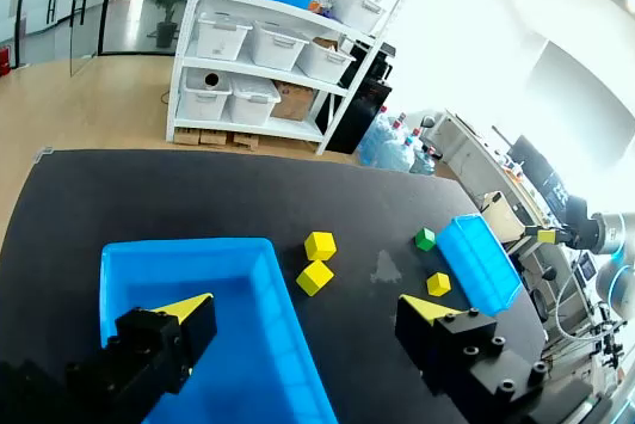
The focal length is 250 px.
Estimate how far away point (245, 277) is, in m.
0.286
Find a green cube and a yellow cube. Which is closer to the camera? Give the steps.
Green cube: pixel (425, 238), depth: about 44.5 cm
Yellow cube: pixel (315, 274), depth: about 30.0 cm
Comparison: 30.0 < 44.5
Closer to the camera: yellow cube
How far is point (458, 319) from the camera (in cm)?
6.8
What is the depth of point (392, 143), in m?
1.732
